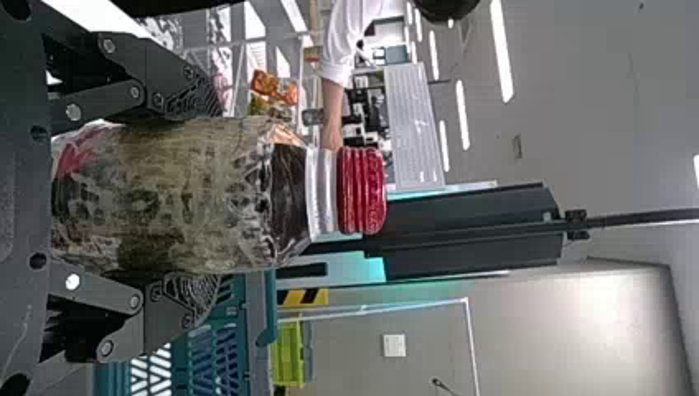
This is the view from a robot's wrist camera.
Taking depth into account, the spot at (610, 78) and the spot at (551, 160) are 0.95 m apart.
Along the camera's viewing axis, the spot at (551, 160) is 3.26 m out.
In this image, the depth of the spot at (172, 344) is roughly 0.51 m.
